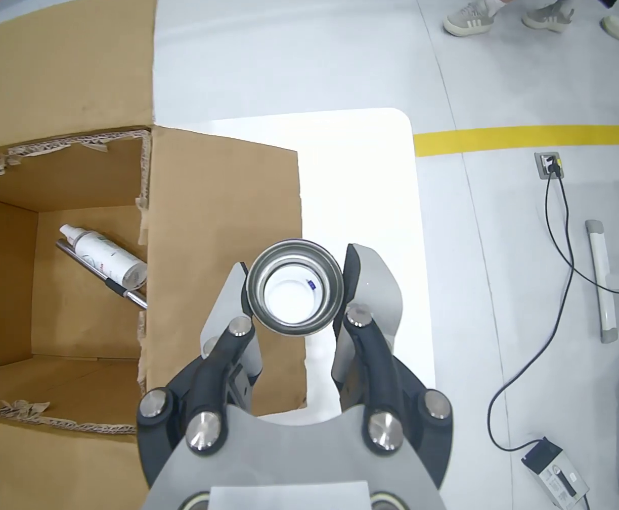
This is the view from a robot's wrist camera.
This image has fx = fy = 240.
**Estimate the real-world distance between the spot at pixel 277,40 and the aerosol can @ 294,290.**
56.0 inches

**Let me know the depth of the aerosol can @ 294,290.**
4.1 inches

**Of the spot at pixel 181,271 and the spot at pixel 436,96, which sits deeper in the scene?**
The spot at pixel 436,96

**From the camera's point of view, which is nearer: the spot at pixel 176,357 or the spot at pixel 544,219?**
The spot at pixel 176,357

